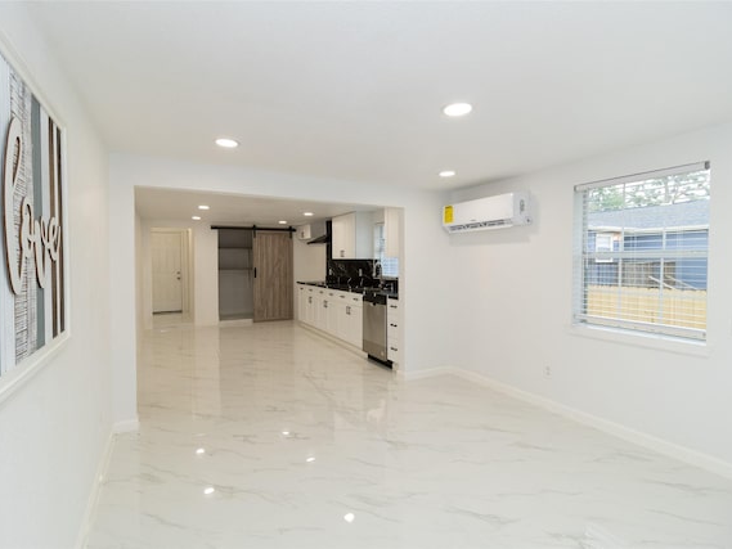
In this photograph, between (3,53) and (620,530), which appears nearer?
(3,53)

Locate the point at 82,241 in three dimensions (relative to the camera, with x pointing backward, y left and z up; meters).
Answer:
(-2.13, 1.50, 0.18)

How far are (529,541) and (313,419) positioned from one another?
2004 mm

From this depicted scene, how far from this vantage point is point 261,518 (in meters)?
2.18

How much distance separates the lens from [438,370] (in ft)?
16.5

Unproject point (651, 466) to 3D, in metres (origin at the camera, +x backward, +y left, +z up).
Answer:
(-2.83, -1.94, -1.30)

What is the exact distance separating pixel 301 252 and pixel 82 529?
7.52m

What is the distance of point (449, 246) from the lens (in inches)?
200

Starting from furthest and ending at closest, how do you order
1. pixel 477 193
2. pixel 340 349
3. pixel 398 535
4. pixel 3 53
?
pixel 340 349 → pixel 477 193 → pixel 398 535 → pixel 3 53

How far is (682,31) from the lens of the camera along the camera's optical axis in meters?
1.61

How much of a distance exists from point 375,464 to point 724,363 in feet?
7.83

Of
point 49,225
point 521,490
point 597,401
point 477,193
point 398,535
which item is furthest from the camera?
point 477,193

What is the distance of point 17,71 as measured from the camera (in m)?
1.17

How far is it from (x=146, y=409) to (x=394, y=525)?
9.02 ft

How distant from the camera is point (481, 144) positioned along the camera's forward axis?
3071 mm

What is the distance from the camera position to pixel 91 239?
241cm

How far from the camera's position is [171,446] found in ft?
9.92

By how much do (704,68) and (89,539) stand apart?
370 cm

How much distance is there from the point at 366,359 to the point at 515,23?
481 centimetres

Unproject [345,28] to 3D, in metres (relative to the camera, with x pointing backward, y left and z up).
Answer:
(-1.55, 0.08, 0.94)

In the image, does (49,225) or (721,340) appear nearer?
(49,225)

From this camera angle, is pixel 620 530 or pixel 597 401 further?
pixel 597 401

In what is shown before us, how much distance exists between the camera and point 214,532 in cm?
206
